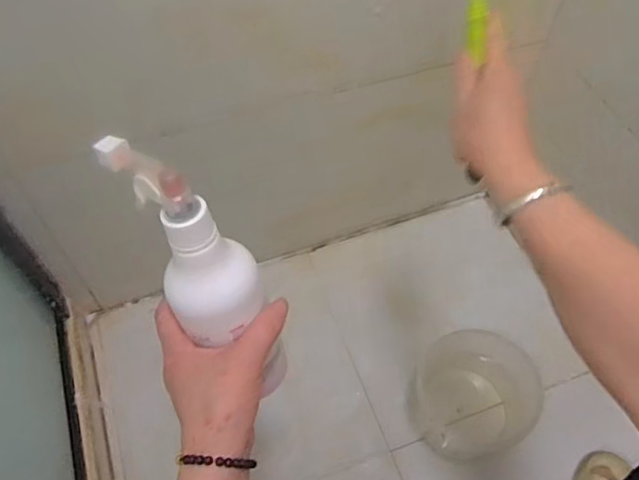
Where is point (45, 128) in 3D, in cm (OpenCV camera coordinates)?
(-32.0, -13.1, 67.0)

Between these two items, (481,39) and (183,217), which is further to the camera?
(481,39)

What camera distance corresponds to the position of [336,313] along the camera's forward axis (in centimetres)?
100.1

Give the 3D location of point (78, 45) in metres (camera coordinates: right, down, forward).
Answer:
(-0.263, -0.212, 0.625)

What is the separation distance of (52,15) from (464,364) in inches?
28.85

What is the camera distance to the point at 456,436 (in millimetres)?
876

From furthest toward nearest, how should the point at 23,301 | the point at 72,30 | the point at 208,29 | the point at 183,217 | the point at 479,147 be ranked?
the point at 23,301, the point at 208,29, the point at 72,30, the point at 479,147, the point at 183,217

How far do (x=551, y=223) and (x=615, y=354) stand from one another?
9.7cm

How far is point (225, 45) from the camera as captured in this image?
0.710 m

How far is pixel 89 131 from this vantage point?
27.31 inches

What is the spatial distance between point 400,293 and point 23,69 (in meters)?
0.687

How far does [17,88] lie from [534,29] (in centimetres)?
69.1

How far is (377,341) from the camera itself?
3.234 ft

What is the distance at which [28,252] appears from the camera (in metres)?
0.821

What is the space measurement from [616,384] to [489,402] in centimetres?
55.0

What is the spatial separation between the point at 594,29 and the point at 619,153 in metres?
0.173

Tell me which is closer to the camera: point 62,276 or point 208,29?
point 208,29

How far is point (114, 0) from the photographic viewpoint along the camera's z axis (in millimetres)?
607

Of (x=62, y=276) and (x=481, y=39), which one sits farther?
(x=62, y=276)

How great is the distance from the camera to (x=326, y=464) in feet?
2.800

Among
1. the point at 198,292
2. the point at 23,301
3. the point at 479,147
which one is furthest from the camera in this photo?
the point at 23,301

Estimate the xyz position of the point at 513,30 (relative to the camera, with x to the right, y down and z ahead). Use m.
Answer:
(0.289, -0.310, 0.840)

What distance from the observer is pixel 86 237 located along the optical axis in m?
0.841
